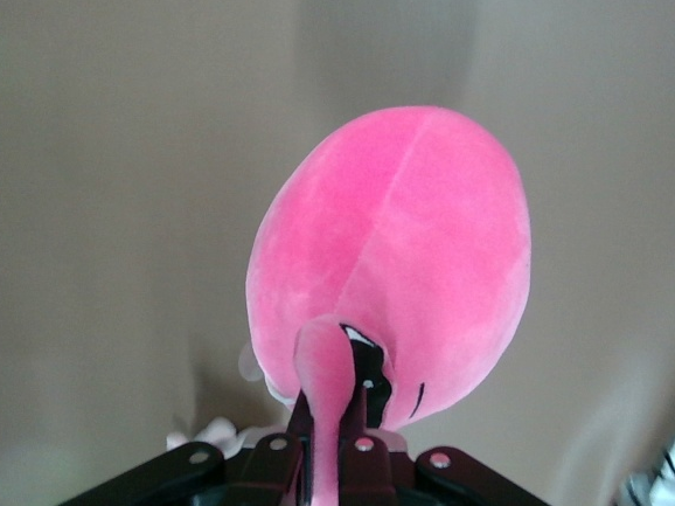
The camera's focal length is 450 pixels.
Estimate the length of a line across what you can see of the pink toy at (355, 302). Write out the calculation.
True size ≈ 14.4 cm
Edges: (267, 382), (512, 162)
Size in pixels = √((512 − 267)² + (382 − 162)²) = 329 px
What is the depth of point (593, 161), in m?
0.464
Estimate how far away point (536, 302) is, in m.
0.526
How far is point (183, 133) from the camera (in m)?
0.486
